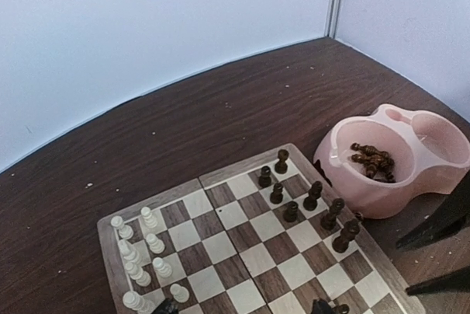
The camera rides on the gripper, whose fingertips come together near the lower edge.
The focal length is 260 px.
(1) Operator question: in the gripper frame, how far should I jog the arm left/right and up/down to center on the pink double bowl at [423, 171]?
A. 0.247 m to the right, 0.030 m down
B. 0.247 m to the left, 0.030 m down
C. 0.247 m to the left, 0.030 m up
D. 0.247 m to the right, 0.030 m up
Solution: A. 0.247 m to the right, 0.030 m down
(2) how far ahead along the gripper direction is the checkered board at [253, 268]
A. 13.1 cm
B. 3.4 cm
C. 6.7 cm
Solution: A. 13.1 cm
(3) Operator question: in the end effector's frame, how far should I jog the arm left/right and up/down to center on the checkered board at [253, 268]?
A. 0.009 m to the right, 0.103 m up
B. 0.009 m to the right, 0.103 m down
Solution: B. 0.009 m to the right, 0.103 m down
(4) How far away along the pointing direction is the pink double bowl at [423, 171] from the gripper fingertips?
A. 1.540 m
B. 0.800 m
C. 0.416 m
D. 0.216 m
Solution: D. 0.216 m
